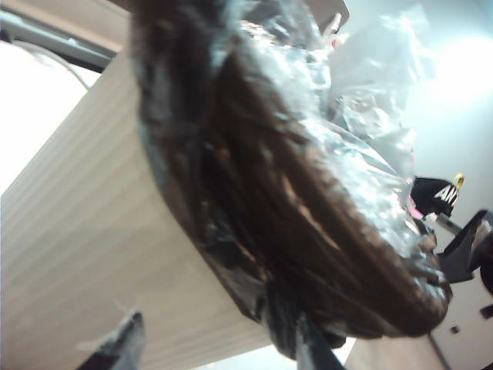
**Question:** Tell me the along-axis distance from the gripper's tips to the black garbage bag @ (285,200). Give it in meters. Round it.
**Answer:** 0.03

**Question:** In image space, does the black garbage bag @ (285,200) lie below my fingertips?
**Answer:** no

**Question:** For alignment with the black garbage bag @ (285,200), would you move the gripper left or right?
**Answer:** right

